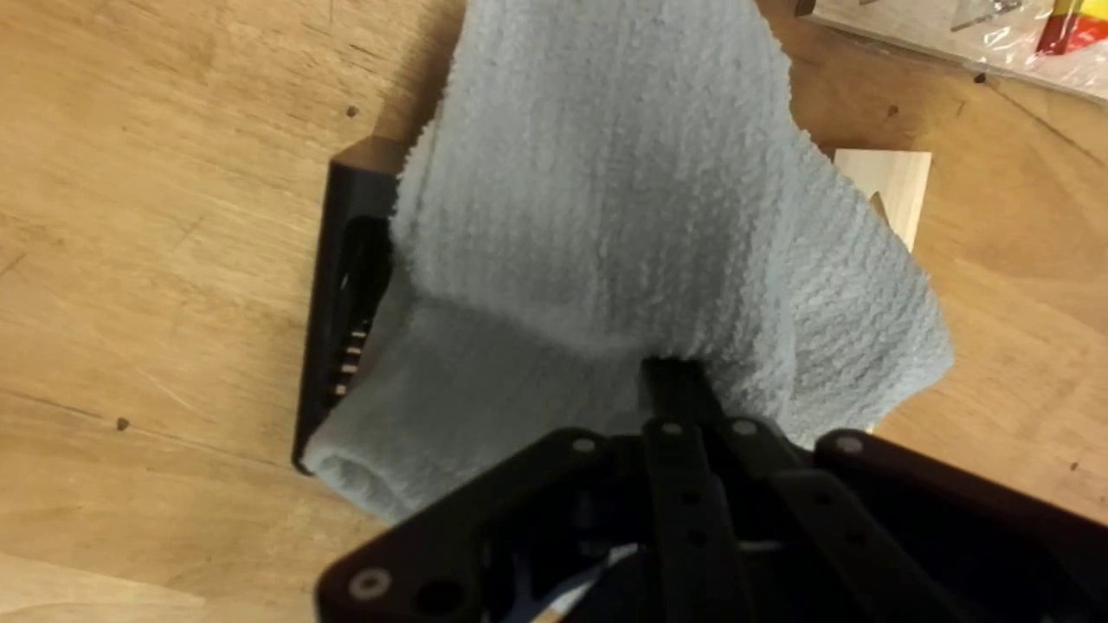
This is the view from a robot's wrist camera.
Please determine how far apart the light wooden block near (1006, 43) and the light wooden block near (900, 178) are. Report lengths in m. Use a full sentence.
Going straight from the light wooden block near (1006, 43) to the light wooden block near (900, 178) covers 0.072 metres.
